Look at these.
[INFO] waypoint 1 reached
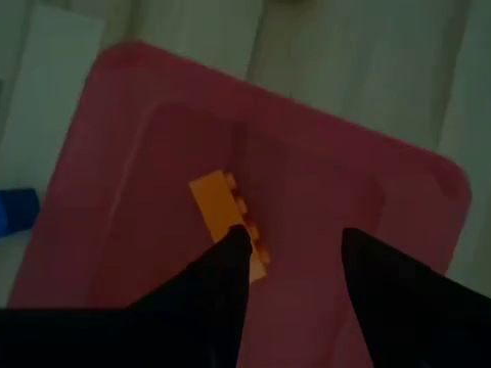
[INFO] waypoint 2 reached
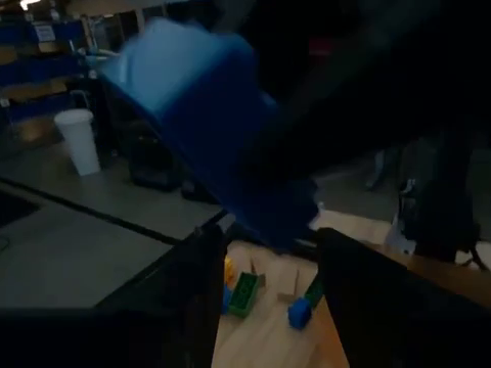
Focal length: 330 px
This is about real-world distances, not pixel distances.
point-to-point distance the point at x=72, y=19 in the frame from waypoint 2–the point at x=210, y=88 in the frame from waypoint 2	4.625 metres
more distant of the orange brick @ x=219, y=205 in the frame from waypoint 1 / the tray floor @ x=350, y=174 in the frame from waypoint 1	the tray floor
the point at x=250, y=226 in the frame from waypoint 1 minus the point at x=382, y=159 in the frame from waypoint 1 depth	-0.030 metres
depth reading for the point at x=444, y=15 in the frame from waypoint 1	0.219 metres
